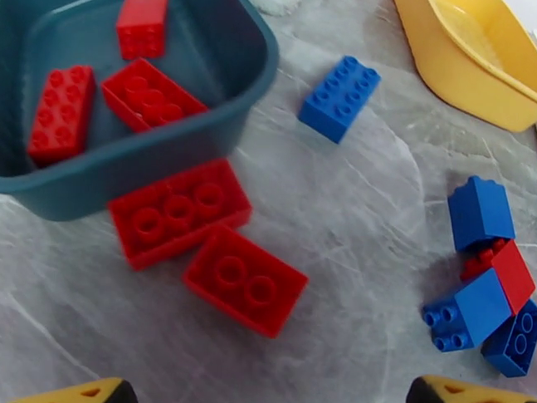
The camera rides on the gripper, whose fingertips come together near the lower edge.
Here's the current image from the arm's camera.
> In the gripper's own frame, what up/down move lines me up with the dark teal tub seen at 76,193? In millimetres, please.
Shift 38 mm up.
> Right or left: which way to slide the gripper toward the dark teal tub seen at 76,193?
I'm going with left.
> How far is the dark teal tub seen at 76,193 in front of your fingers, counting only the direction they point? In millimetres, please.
64 mm more.
